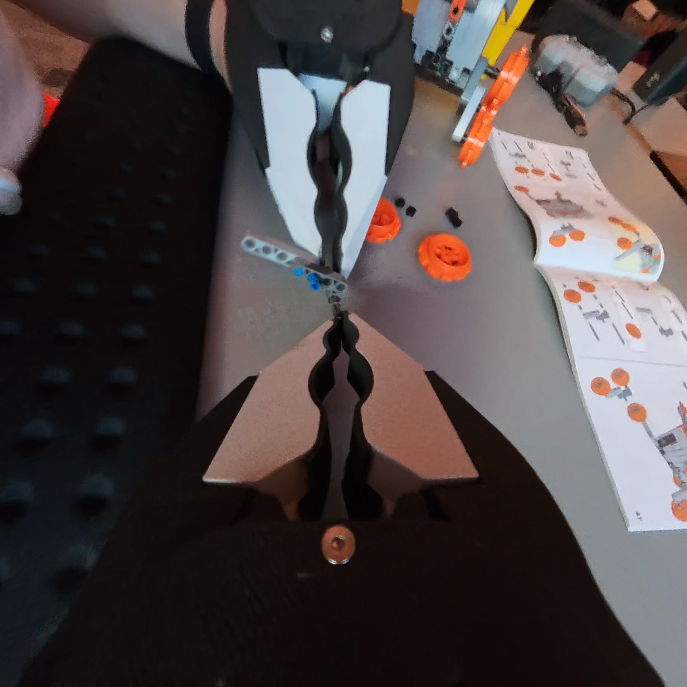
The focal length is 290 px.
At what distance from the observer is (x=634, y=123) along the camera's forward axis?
1.322 ft

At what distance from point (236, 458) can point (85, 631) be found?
33 mm

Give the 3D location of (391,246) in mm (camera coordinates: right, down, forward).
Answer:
(36, -72, 214)

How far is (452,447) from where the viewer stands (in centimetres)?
7.1

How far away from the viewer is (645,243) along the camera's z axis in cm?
25.3

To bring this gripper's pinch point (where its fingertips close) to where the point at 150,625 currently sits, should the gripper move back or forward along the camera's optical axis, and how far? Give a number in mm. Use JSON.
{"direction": "back", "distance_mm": 112}

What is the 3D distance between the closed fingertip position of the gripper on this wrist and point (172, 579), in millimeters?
121

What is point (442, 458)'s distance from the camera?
69 millimetres

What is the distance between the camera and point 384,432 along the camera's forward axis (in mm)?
75

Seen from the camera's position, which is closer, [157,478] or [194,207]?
[157,478]

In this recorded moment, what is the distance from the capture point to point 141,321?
0.135 metres

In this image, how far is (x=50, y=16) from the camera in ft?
0.687

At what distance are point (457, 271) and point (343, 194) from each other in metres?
0.097

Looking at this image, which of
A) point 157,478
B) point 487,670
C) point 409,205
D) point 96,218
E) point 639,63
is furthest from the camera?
point 639,63

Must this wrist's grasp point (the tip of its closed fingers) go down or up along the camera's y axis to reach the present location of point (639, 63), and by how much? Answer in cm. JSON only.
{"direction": "up", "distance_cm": 185.0}

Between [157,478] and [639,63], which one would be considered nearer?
[157,478]

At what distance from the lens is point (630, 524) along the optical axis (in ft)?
0.527

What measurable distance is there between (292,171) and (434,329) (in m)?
0.125

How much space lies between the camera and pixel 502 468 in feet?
0.219

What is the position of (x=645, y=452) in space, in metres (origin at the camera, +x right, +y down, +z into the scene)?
(0.190, 0.069, 0.182)

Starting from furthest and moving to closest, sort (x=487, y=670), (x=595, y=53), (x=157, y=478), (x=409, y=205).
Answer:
(x=595, y=53), (x=409, y=205), (x=157, y=478), (x=487, y=670)

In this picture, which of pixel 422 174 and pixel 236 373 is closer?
pixel 236 373

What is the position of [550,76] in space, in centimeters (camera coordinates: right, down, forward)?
(27.5, -35.4, 38.3)

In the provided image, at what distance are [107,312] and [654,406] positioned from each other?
0.334 metres

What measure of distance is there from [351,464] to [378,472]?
8.1 centimetres

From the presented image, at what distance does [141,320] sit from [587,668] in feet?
0.552

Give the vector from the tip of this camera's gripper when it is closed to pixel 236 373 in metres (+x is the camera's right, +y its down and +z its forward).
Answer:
(-0.055, 0.029, 0.000)
